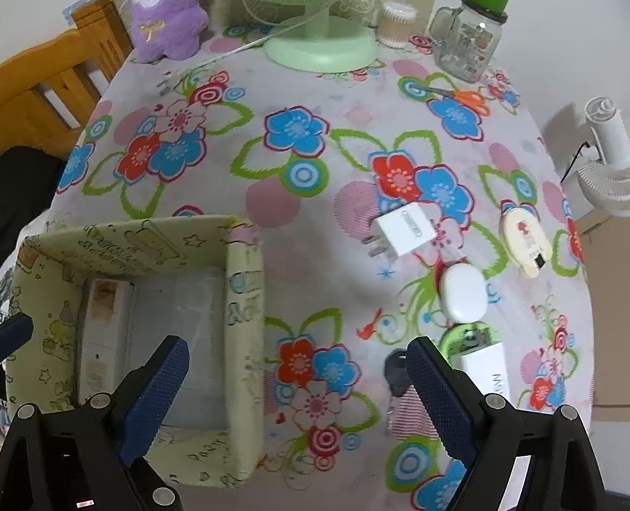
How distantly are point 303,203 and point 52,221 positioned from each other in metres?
0.32

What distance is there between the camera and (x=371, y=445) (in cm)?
20.7

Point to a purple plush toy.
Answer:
[166,0]

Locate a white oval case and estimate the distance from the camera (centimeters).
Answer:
(464, 293), 23.8 centimeters

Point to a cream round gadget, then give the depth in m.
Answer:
(526, 238), 0.269 m

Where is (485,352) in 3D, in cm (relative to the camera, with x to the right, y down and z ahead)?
(14.2, 7.9, 20.3)

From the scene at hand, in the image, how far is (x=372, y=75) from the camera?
1.153 ft

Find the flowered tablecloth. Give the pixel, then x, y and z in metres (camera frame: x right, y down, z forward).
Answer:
(299, 91), at (-0.017, -0.208, 0.332)

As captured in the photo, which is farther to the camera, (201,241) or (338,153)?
(338,153)

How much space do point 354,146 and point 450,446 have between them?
0.29 meters

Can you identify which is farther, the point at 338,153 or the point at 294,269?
the point at 338,153

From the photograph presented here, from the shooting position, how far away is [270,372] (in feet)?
0.74

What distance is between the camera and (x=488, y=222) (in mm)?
281

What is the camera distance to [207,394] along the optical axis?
21.0cm

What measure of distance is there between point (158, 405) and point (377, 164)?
0.29 meters

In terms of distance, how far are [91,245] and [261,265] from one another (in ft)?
0.42

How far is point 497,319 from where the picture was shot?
0.808 feet

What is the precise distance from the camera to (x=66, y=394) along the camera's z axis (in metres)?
0.17

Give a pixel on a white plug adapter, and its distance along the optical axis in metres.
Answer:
[403,233], 0.245 metres

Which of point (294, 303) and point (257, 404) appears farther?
point (294, 303)

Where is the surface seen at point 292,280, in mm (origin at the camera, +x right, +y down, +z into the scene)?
(-19, 22, 251)

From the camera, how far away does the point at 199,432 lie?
17.4 centimetres

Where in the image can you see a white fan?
[619, 162]
